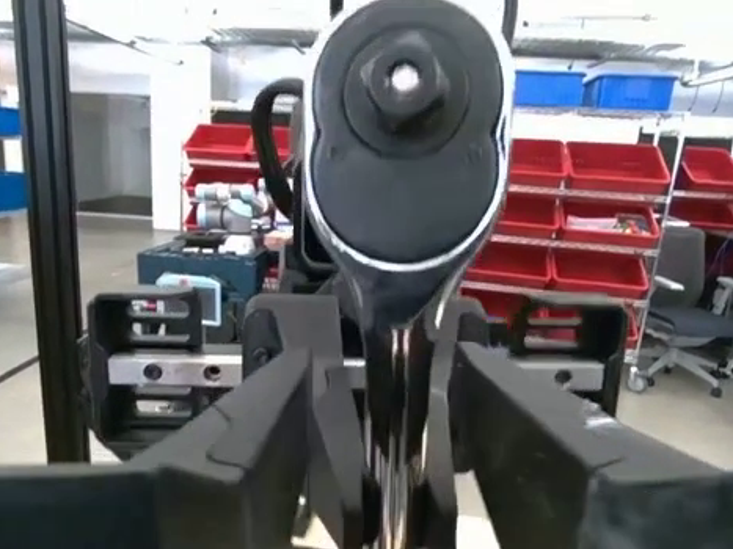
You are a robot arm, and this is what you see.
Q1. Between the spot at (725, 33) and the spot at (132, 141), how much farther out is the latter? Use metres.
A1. 1.09

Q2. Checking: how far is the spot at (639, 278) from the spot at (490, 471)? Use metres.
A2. 3.72

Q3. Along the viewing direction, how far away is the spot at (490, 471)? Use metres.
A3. 0.09

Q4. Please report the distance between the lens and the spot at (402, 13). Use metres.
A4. 0.08

